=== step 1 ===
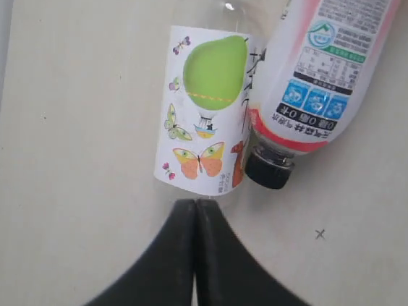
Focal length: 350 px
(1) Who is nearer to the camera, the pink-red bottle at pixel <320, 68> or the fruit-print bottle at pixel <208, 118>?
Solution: pink-red bottle
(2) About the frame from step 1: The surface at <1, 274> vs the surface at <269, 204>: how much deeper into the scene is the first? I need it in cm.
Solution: 20.1
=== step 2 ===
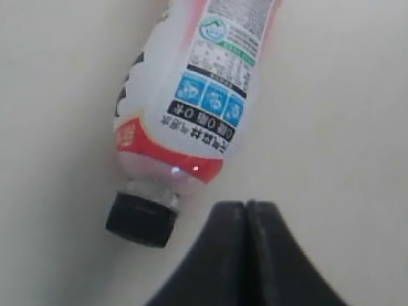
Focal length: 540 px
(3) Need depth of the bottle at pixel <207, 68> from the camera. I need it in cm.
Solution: 25.0
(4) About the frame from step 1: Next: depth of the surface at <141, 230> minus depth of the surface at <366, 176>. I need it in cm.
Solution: 10.6
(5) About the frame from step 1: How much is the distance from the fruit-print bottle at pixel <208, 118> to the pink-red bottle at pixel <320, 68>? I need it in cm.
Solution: 7.5
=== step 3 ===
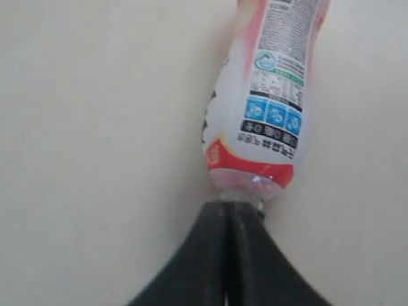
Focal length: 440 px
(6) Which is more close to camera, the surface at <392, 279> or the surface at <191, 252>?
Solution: surface at <191, 252>
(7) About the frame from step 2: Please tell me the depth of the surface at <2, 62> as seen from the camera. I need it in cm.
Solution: 28.8
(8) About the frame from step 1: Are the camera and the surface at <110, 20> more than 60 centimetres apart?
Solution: no
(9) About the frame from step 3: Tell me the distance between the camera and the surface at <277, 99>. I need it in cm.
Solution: 25.3
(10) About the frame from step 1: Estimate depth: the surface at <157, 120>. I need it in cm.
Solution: 32.2
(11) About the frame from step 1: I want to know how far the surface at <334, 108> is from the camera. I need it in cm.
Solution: 19.8
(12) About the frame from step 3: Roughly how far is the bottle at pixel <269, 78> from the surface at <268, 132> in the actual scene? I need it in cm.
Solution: 3.4
